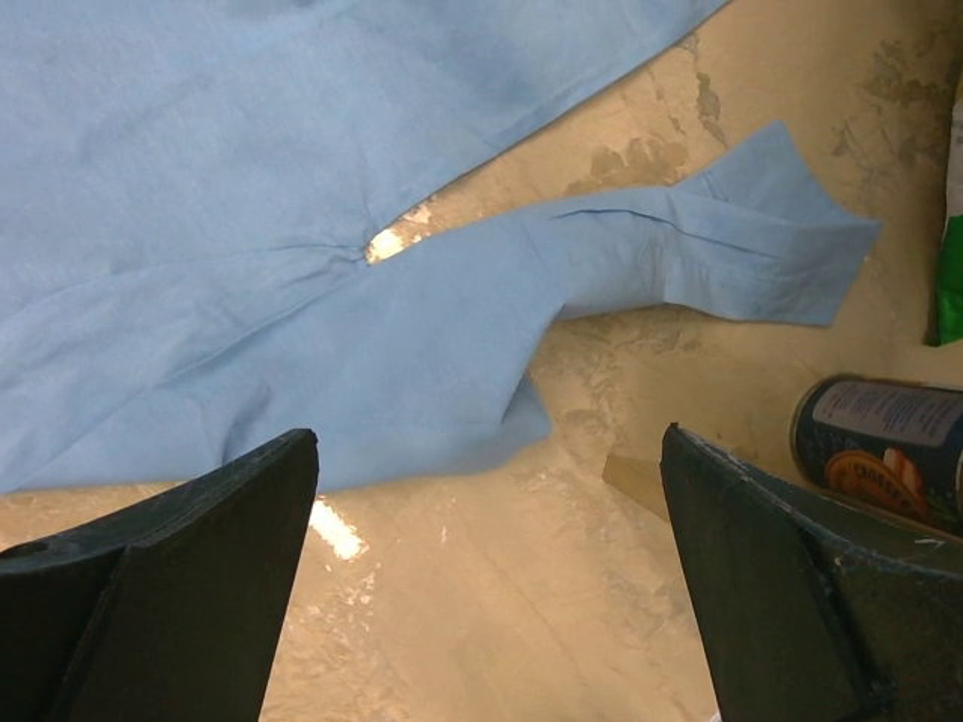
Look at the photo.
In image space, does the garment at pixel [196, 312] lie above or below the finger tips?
Above.

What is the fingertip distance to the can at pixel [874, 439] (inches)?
9.9

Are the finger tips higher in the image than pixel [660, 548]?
Yes.

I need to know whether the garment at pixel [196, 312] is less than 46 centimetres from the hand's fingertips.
Yes.

